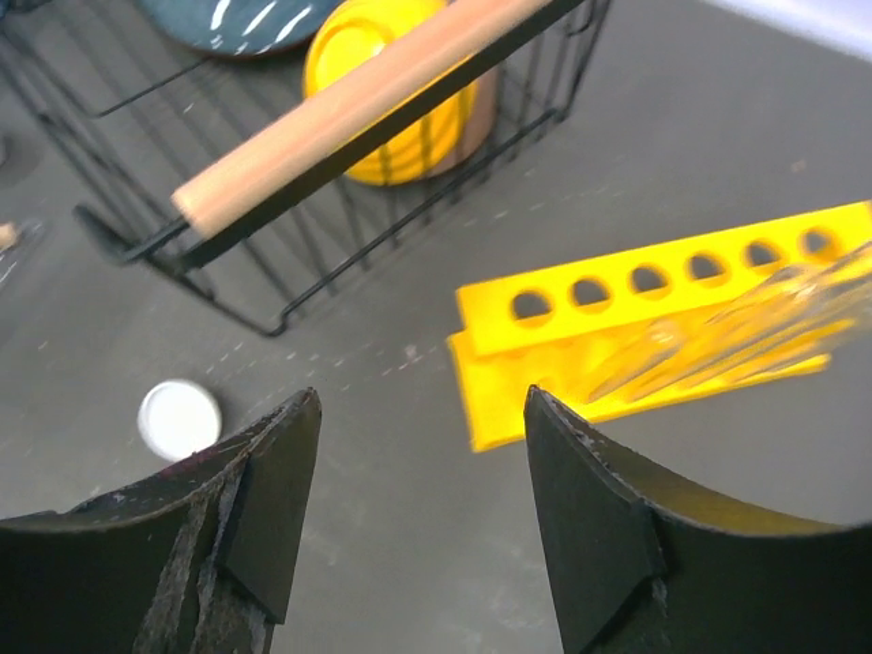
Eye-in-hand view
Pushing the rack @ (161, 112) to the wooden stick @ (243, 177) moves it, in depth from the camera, closer
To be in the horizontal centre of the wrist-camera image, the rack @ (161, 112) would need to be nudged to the right.
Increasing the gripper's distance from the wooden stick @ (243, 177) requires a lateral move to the right.
